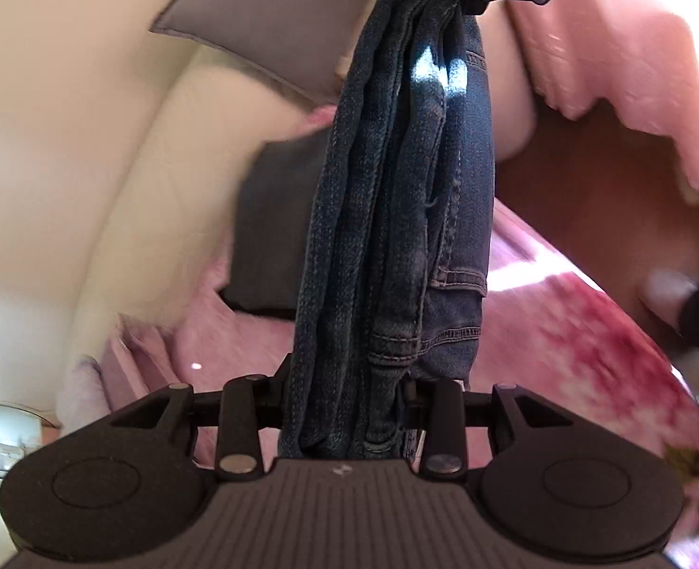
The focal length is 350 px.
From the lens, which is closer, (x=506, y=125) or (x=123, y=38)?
(x=123, y=38)

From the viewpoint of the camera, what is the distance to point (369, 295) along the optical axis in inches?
4.06

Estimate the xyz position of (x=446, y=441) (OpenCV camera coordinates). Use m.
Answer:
(0.022, 0.035, 0.070)

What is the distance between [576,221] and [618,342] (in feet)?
2.28

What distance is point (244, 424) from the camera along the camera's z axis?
0.250 ft

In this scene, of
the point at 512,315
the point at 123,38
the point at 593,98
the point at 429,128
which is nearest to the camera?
the point at 429,128

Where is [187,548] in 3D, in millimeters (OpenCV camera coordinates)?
(-25, 40, 38)

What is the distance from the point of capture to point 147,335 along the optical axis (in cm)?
84.5

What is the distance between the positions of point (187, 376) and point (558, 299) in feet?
2.90

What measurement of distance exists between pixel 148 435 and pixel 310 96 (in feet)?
2.53

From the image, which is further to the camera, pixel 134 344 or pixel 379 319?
pixel 134 344

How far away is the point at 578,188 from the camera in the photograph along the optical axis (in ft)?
2.77

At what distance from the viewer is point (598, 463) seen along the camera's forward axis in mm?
52

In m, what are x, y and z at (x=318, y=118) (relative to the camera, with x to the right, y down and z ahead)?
(-0.065, -0.359, 0.696)

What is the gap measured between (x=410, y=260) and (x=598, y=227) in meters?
0.98

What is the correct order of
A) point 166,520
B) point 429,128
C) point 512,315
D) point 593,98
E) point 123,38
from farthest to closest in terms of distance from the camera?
point 593,98
point 123,38
point 512,315
point 429,128
point 166,520

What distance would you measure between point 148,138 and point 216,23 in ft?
1.05

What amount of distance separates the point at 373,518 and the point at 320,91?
0.78 meters

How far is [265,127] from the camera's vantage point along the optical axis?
708 mm

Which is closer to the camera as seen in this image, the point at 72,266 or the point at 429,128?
the point at 429,128

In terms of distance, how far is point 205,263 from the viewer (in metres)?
0.84

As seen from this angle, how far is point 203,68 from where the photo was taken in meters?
0.60

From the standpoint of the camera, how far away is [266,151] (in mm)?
662
